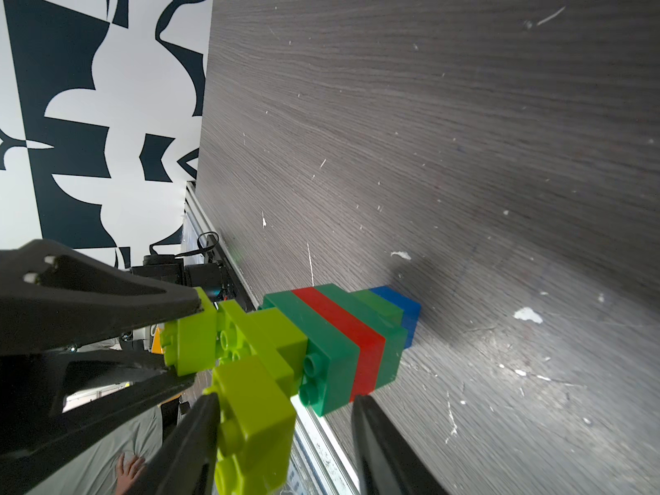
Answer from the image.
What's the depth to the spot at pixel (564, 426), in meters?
about 0.147 m
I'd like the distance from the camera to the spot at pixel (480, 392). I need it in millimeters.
about 174 mm
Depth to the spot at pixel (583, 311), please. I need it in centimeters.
about 14.0 cm
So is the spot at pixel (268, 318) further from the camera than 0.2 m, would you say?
no
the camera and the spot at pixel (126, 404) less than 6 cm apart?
no
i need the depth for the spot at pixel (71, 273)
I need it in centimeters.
about 11.6 cm
